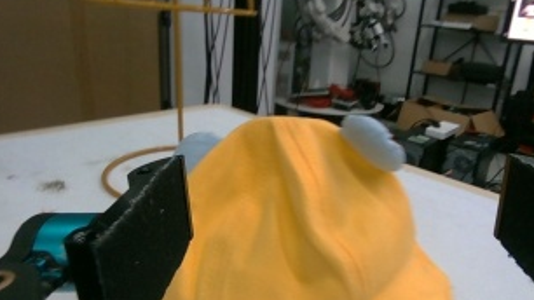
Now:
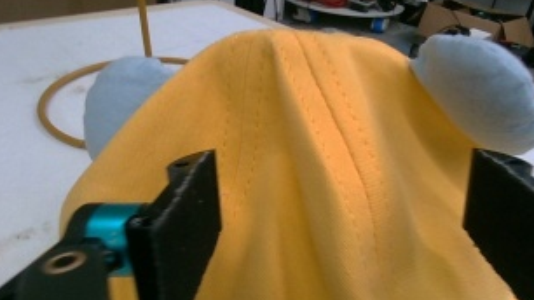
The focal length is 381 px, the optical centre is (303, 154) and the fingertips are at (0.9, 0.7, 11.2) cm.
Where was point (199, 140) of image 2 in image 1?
[235, 171]
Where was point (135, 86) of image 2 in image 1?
[202, 145]
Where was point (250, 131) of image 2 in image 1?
[261, 166]
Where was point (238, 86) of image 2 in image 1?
[254, 144]
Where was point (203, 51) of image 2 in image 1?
[236, 128]
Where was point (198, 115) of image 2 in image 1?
[233, 160]
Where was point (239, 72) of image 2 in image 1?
[255, 137]
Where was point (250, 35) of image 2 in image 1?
[260, 120]
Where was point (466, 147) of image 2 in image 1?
[369, 169]
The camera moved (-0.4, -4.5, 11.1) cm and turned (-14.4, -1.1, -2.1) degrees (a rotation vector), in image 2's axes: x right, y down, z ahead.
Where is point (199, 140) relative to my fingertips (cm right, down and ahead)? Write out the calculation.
Same point in image 1: (235, 171)
Lens distortion: small
With the camera's turn undone = (235, 171) rotated by (14.4, 1.1, 2.1) degrees = (242, 72)
Parallax in y = 72 − 140 = -68 px
Pixels from centre = 72 − 154 = -82 px
Depth = (focal length × move down − pixels from centre × move ahead) / parallax = (381 × (-4.5) − (-82) × 11.1) / (-68) = (-1714.5 − (-910.2)) / (-68) = -804.3 / (-68) = 11.8 cm
Right of the camera = (x − centre x) × depth / focal length = (199 − 303) × 11.8 / 381 = -3.2 cm
Down from the camera = (y − centre y) × depth / focal length = (140 − 154) × 11.8 / 381 = -0.4 cm
Offset = (right, down, depth) − fingertips = (-3.2, -0.4, 11.8) − (0.9, 0.7, 11.2) = (-4.1, -1.1, 0.6) cm
Between the fingers? maybe
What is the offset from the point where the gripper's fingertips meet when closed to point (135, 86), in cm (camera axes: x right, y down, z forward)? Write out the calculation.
Same point in image 1: (202, 145)
Lens distortion: small
With the camera's turn undone = (202, 145) rotated by (14.4, 1.1, 2.1) degrees = (208, 43)
Parallax in x = 208 − 135 = 73 px
Pixels from centre = 208 − 303 = -95 px
Depth = (focal length × move right − pixels from centre × move ahead) / parallax = (381 × (-0.4) − (-95) × 11.1) / 73 = (-152.4 − (-1054.5)) / 73 = 902.1 / 73 = 12.4 cm
Right of the camera = (x − centre x) × depth / focal length = (135 − 303) × 12.4 / 381 = -5.5 cm
Down from the camera = (y − centre y) × depth / focal length = (86 − 154) × 12.4 / 381 = -2.2 cm
Offset = (right, down, depth) − fingertips = (-5.5, -2.2, 12.4) − (0.9, 0.7, 11.2) = (-6.4, -2.9, 1.2) cm
Between the fingers? no
